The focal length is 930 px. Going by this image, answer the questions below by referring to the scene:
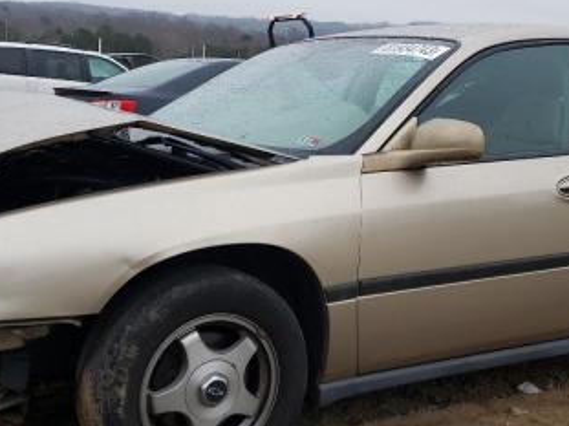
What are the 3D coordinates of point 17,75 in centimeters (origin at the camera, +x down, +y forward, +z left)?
(-207, 1432, 404)

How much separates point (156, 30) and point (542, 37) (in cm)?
4080

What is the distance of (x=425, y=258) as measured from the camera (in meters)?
3.22

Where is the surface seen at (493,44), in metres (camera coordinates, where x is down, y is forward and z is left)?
(-0.66, 3.65, -0.82)

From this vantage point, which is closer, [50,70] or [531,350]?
[531,350]

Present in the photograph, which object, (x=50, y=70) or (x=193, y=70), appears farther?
(x=50, y=70)

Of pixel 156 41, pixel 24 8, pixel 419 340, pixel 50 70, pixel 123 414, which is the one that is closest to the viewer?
pixel 123 414

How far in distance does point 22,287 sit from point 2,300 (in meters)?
0.06

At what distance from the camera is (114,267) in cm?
269

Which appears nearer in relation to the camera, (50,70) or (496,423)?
(496,423)

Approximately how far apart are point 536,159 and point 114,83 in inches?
272

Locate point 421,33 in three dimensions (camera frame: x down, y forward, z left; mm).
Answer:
(-746, 3882, -573)

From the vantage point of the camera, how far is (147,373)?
2766mm

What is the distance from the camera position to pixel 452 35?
148 inches

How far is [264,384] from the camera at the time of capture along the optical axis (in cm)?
302

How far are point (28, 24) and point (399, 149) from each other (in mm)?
48086

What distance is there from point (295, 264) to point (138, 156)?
653mm

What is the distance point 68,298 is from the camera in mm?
2645

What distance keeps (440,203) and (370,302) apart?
0.43 m

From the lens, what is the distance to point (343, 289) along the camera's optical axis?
309 cm

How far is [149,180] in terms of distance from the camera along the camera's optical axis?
3.13 m

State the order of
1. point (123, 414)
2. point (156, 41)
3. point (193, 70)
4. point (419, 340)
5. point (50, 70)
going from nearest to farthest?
point (123, 414) → point (419, 340) → point (193, 70) → point (50, 70) → point (156, 41)

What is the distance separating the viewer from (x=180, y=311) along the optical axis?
2.78 meters
